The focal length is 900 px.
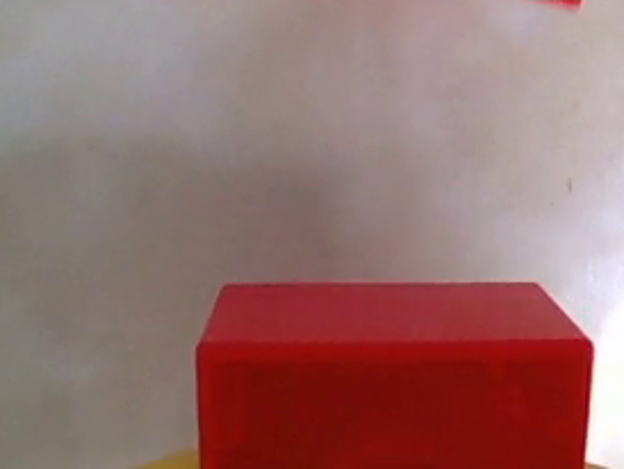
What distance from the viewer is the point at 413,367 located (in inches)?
2.84

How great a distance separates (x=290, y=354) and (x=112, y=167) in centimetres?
4.7

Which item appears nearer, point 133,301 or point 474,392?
point 474,392

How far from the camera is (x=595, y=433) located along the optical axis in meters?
0.120

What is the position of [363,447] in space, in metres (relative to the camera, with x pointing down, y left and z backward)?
(0.017, -0.004, -0.073)

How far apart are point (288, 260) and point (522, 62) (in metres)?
0.039

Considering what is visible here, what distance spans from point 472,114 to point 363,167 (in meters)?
0.015

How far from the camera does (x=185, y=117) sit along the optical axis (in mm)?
109

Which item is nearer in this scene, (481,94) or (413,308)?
(413,308)

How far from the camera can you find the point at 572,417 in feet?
0.239

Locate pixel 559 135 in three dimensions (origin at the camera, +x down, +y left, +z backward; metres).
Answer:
(-0.013, -0.032, -0.112)

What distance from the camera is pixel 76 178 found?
10.9 centimetres

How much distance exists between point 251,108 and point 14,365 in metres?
0.043

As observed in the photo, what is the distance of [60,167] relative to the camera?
109mm

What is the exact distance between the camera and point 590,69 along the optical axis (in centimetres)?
11.1

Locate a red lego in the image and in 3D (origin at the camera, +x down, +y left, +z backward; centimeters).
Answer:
(395, 397), at (1.3, -0.7, -7.3)

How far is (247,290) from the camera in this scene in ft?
0.287
